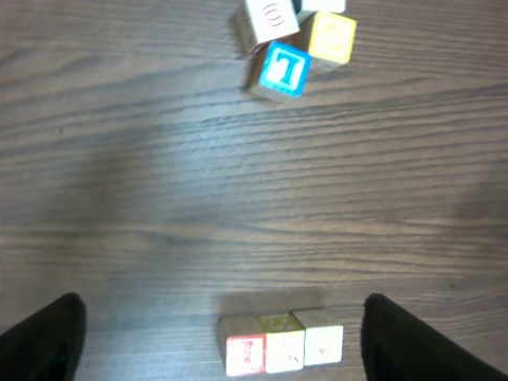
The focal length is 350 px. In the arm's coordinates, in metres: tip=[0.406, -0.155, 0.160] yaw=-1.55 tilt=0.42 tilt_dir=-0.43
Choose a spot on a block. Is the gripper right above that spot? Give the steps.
Block: pixel (282, 68)
Going straight down, the gripper lands at: (174, 218)
Error right in the picture ≈ 0.069 m
Error up in the picture ≈ 0.105 m
Picture right, in the arm's axes = (cos(yaw), sin(yaw)) = (cos(-1.55), sin(-1.55)) = (0.021, -1.000)
Picture up, in the arm's axes = (-sin(yaw), cos(yaw)) = (1.000, 0.021)
Move = error right × picture right + error up × picture up = 0.069 × (0.021, -1.000) + 0.105 × (1.000, 0.021) = (0.106, -0.067) m
Goal = tip + move = (0.406, -0.155) + (0.106, -0.067) = (0.512, -0.222) m
Distance to move = √(0.106² + (-0.067)²) = 0.125 m
Lined up (within 0.02 m)? 0.125 ≥ 0.02, so no
